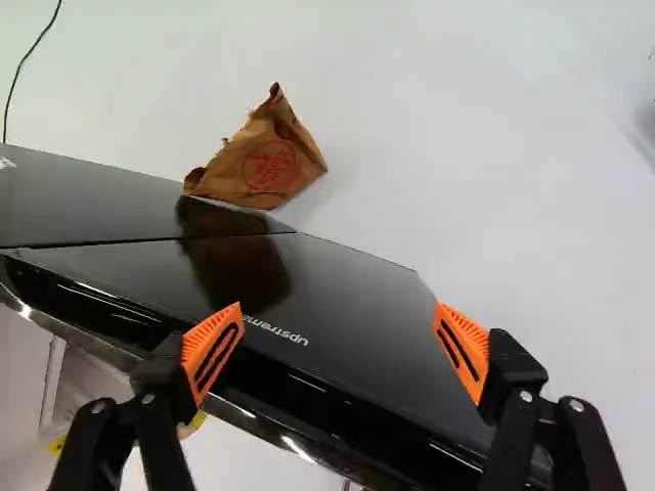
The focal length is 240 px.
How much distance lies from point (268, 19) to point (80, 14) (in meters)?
1.010

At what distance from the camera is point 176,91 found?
1.020 meters

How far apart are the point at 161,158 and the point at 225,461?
4.688ft

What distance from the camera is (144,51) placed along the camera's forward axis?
1.029 metres

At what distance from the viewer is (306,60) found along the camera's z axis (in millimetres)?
912

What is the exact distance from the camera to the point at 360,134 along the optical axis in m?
0.902

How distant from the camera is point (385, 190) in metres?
0.905

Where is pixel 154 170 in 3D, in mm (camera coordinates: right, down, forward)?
(-819, -380, 1079)

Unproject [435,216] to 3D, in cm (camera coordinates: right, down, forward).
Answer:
(35.1, -14.1, 88.3)

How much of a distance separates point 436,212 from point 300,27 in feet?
2.818

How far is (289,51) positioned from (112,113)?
2.866 ft

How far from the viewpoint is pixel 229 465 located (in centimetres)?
114.0

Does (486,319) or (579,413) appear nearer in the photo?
(579,413)

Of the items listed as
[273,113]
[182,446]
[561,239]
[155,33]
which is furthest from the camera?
[182,446]

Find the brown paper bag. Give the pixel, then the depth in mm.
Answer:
[268, 169], 788 mm

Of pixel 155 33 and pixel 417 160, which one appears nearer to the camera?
pixel 417 160

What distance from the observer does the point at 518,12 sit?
77.7cm

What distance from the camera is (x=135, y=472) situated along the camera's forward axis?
1.268 meters
